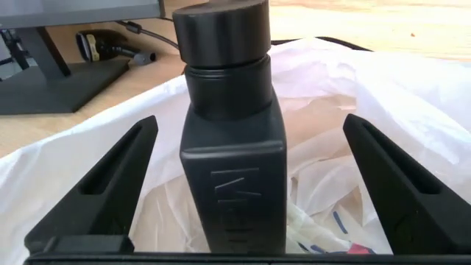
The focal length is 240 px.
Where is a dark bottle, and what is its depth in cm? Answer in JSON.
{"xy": [232, 148], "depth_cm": 7.6}
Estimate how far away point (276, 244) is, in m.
0.101
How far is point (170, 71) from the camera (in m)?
0.422
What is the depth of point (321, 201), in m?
0.169
